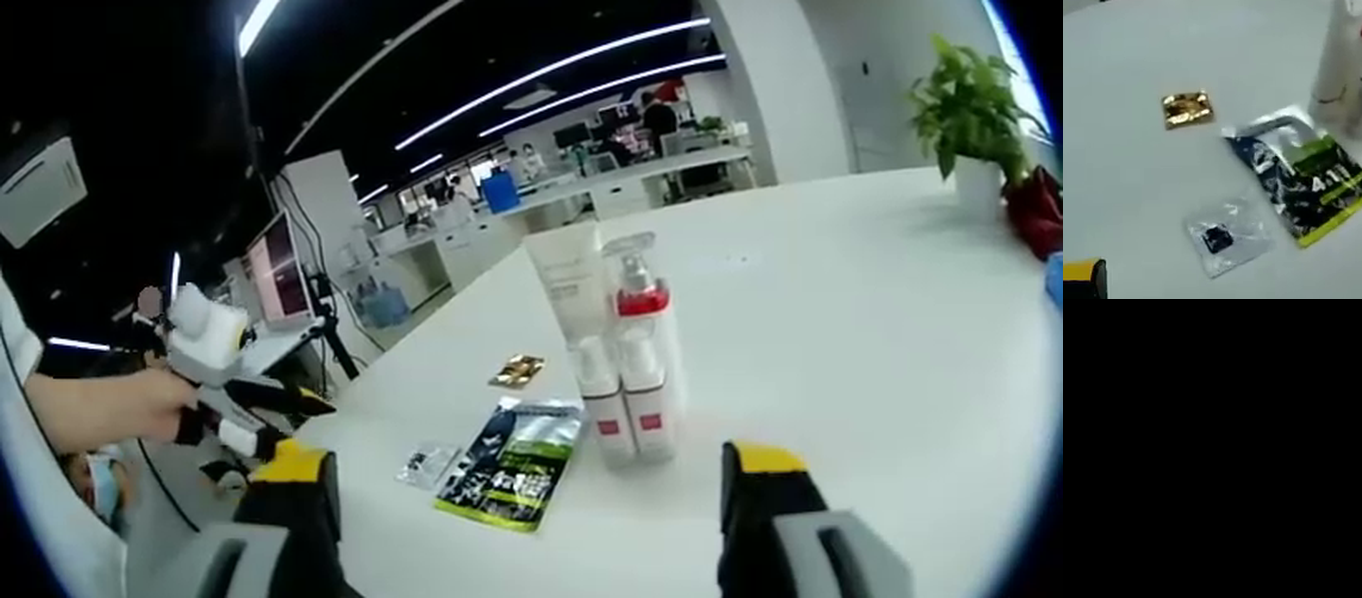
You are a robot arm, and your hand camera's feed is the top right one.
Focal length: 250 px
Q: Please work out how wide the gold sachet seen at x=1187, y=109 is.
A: 6.3 cm.
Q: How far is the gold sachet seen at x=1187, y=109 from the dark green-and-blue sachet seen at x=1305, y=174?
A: 17.1 cm.
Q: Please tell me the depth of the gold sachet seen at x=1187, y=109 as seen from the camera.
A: 32.0 cm.
